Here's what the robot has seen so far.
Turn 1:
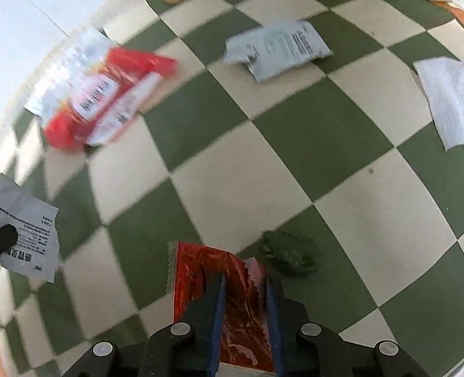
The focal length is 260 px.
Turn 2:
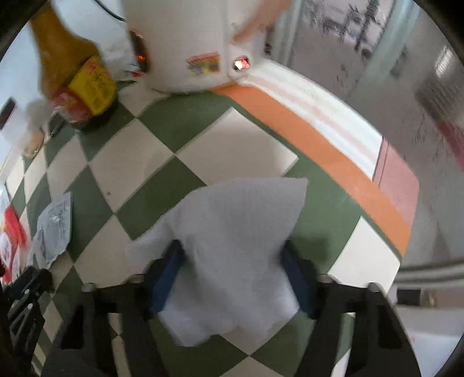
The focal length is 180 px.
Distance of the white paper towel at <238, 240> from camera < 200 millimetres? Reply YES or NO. YES.
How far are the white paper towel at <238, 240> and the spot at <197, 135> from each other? Roughly 98 millimetres.
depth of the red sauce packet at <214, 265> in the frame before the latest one Roughly 111 millimetres.
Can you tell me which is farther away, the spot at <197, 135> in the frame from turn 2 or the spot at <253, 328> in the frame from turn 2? The spot at <197, 135> in the frame from turn 2.
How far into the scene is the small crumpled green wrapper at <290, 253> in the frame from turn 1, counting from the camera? Roughly 160 millimetres.
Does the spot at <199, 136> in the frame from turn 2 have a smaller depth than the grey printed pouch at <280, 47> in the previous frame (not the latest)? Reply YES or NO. YES.
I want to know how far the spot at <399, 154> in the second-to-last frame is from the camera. Roughly 156 millimetres.
